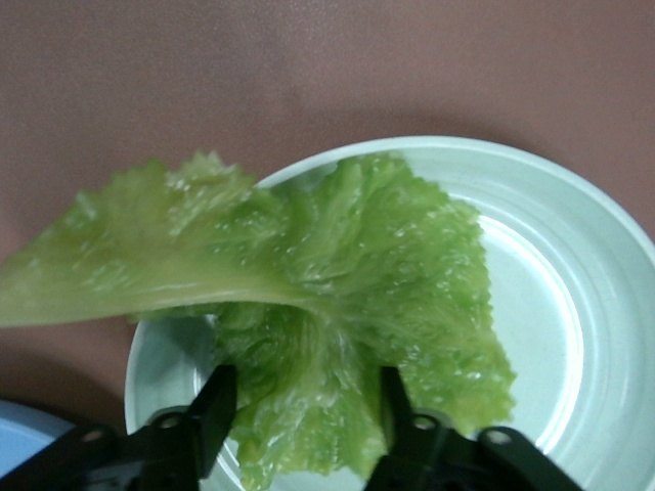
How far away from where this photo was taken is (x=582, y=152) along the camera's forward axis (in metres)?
0.144

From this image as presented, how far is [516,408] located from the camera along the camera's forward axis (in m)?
0.161

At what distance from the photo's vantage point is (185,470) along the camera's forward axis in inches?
3.43

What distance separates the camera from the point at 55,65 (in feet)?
0.431

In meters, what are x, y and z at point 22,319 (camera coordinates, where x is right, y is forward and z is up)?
(-0.074, 0.095, -0.017)

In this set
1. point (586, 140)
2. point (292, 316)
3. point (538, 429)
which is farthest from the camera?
point (538, 429)

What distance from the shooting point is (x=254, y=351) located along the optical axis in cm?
13.0

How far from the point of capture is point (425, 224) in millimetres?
126

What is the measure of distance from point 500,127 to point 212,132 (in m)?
0.102

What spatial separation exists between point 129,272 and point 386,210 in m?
0.073

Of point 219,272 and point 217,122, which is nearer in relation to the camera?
point 219,272

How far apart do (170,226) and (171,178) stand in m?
0.014

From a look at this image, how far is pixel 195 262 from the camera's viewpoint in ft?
0.327

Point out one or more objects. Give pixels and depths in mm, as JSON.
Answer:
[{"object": "lettuce", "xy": [358, 266], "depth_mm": 118}, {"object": "plate", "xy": [573, 308], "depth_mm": 149}]

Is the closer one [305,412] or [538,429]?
[305,412]

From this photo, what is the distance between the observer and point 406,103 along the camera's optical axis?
0.138 metres

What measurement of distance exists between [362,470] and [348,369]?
1.37 inches

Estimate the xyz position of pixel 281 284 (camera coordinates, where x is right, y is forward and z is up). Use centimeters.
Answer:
(-1.3, 10.8, -1.0)
